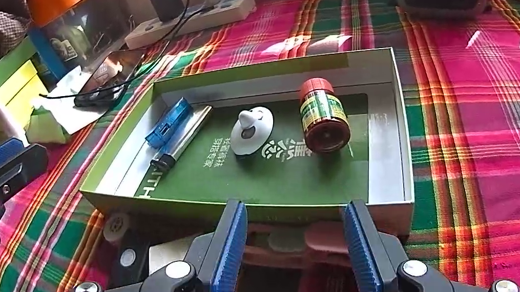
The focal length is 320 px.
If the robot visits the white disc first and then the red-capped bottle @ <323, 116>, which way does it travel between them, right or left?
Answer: Right.
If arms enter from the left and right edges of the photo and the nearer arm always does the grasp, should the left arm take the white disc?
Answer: Yes.
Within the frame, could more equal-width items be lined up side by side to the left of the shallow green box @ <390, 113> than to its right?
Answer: Yes.
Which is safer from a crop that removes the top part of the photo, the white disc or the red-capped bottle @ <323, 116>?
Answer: The white disc.
